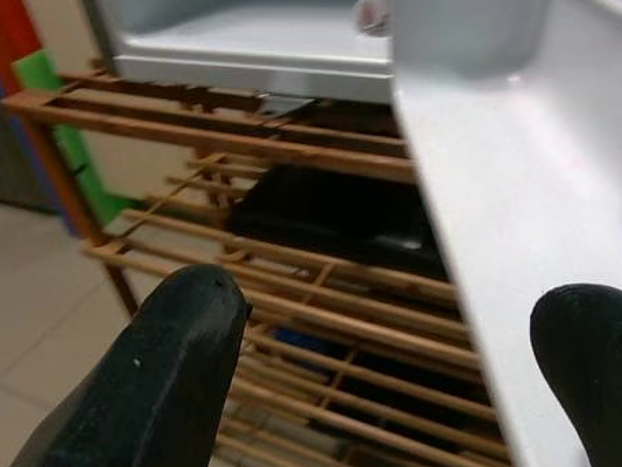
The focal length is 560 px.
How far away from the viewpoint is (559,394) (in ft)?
0.307

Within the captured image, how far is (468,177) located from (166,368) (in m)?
0.171

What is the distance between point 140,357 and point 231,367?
0.029 meters

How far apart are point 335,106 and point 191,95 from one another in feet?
0.488

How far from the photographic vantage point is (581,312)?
3.33 inches

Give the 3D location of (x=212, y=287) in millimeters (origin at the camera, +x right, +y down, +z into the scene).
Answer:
(-16, 9, 92)

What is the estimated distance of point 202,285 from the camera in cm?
9.1

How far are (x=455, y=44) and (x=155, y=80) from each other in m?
0.341

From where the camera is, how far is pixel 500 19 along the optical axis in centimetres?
25.5

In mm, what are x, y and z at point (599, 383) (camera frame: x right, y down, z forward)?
(43, 22, 79)

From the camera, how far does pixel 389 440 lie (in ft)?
2.123

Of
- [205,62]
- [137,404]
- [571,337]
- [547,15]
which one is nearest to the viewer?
[137,404]

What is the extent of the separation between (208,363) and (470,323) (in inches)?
3.87

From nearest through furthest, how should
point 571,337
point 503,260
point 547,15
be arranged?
point 571,337
point 503,260
point 547,15

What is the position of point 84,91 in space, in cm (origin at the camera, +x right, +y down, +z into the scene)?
(-23.0, -14.5, 59.0)

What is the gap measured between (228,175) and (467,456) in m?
0.450

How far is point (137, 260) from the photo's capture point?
67.7 cm

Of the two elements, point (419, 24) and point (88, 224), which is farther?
point (88, 224)

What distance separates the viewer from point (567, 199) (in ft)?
0.643

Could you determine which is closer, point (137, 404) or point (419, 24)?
point (137, 404)

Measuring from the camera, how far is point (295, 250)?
1.974 ft

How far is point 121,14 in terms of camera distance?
20.99 inches

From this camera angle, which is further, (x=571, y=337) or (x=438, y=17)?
(x=438, y=17)
